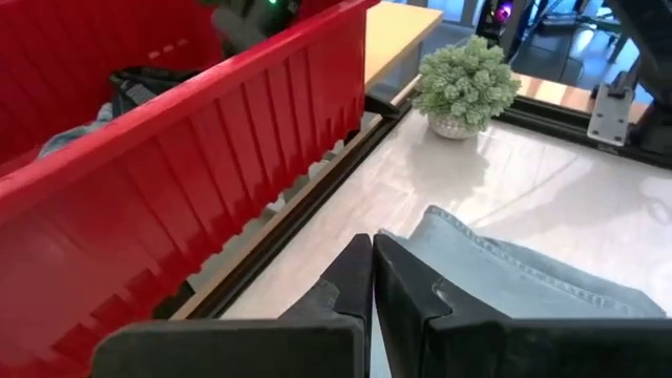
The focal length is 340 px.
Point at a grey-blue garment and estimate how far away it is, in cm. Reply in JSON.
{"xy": [523, 282], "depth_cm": 30.7}
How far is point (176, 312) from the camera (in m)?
0.363
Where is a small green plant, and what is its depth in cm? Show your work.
Location: (467, 87)
Edge pixels: (421, 65), (514, 95)
Size in the image = sqrt((514 - 421)^2 + (95 - 65)^2) = 98 px
Physical size: about 14.0 cm
Depth = focal length * physical size / size in the image = 340 * 14.0 / 98 = 48.6 cm
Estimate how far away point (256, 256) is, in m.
0.412
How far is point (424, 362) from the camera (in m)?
0.059
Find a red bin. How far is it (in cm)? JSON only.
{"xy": [127, 206], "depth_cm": 26.1}
